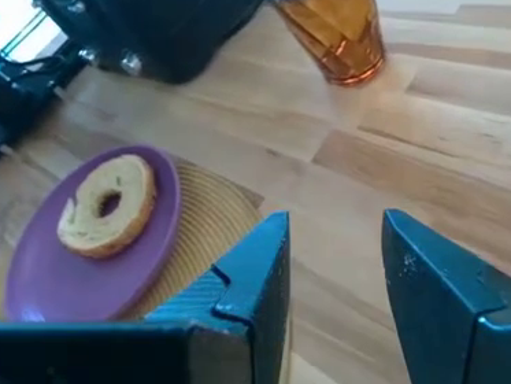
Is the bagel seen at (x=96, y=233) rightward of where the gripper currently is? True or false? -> False.
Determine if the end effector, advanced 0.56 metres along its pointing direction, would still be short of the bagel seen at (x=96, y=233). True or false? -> False.
